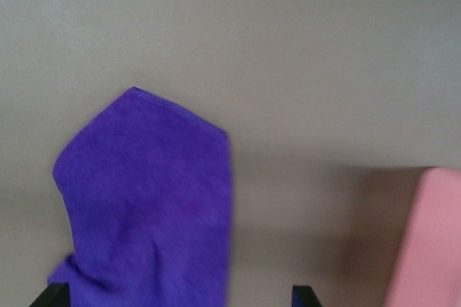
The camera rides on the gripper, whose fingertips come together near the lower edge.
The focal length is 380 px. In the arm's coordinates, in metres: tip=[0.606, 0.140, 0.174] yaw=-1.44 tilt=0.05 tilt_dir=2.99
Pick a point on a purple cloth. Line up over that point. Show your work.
Purple cloth: at (143, 174)
Going straight down, the gripper lands at: (198, 191)
Gap right in the picture ≈ -0.047 m
Gap up in the picture ≈ 0.016 m
Picture right, in the arm's axes = (cos(yaw), sin(yaw)) = (cos(-1.44), sin(-1.44)) = (0.130, -0.991)
Picture up, in the arm's axes = (-sin(yaw), cos(yaw)) = (0.991, 0.130)
Move = gap right * picture right + gap up * picture up = -0.047 * (0.130, -0.991) + 0.016 * (0.991, 0.130) = (0.010, 0.049) m
Target = tip + move = (0.606, 0.140) + (0.010, 0.049) = (0.616, 0.189) m
Length of the move = sqrt(0.010^2 + 0.049^2) = 0.050 m
Already lined up (within 0.02 m)? 0.050 >= 0.02, so no
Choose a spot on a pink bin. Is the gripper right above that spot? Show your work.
Pink bin: at (452, 300)
Going straight down, the gripper lands at: (198, 191)
Gap right in the picture ≈ 0.184 m
Gap up in the picture ≈ -0.064 m
Picture right, in the arm's axes = (cos(yaw), sin(yaw)) = (cos(-1.44), sin(-1.44)) = (0.130, -0.991)
Picture up, in the arm's axes = (-sin(yaw), cos(yaw)) = (0.991, 0.130)
Move = gap right * picture right + gap up * picture up = 0.184 * (0.130, -0.991) + (-0.064) * (0.991, 0.130) = (-0.040, -0.191) m
Target = tip + move = (0.606, 0.140) + (-0.040, -0.191) = (0.566, -0.051) m
Length of the move = sqrt((-0.040)^2 + (-0.191)^2) = 0.195 m
Lined up (within 0.02 m)? 0.195 >= 0.02, so no
